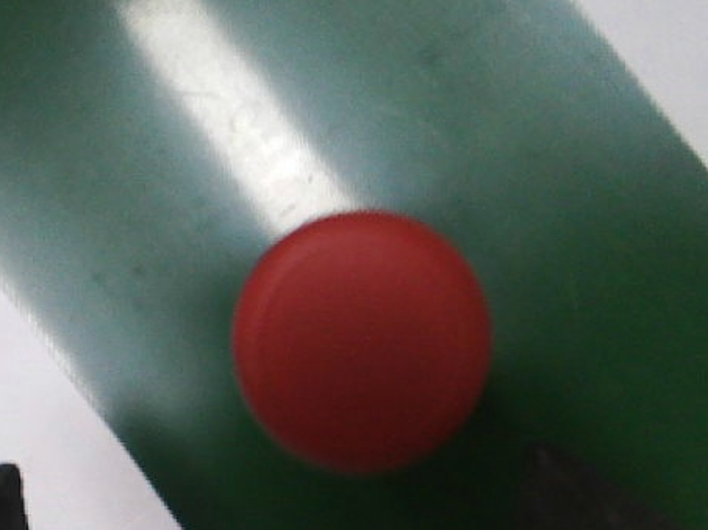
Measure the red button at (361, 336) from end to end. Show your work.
Actual span ≈ 4.0 cm
Edge pixels: (361, 213), (361, 472)
Span in the image = 472 - 213 = 259 px
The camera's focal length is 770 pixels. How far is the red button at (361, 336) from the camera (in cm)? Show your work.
Distance from the camera = focal length × actual span / span in the image = 770 × 4.0 / 259 = 11.9 cm
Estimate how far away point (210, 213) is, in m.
0.188
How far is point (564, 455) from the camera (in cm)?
10.9
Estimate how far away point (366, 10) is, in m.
0.182
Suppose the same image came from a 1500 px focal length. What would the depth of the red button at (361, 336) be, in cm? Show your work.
Distance from the camera = focal length × actual span / span in the image = 1500 × 4.0 / 259 = 23.2 cm
